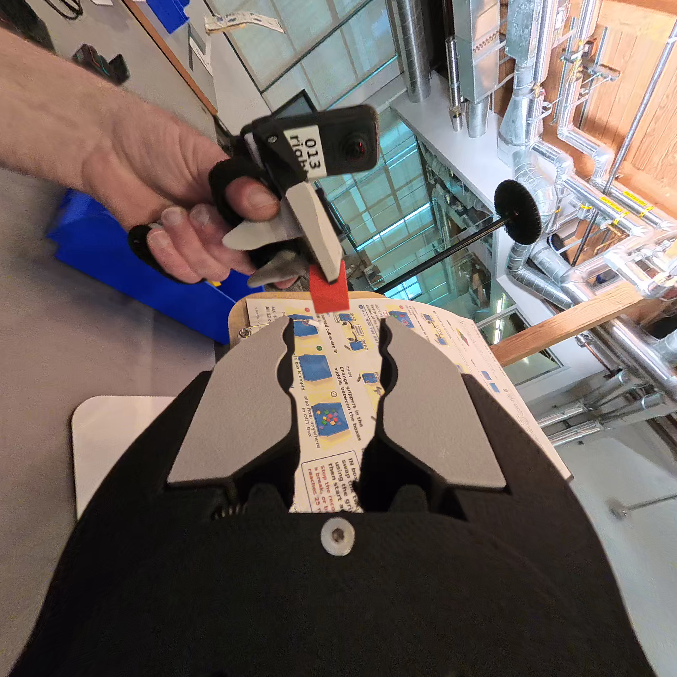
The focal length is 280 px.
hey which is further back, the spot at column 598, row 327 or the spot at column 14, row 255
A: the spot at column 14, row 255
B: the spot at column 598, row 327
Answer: B
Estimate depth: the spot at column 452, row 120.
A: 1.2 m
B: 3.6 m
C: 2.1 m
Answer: B
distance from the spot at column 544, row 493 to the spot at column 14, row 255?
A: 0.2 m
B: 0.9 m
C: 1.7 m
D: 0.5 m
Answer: D
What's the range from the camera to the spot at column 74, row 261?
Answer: 0.3 m
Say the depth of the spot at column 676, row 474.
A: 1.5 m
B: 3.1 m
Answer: B
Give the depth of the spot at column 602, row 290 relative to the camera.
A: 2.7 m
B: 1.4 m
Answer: A
